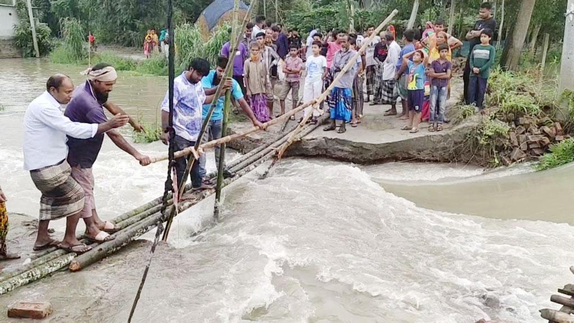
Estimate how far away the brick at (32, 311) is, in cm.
335.7
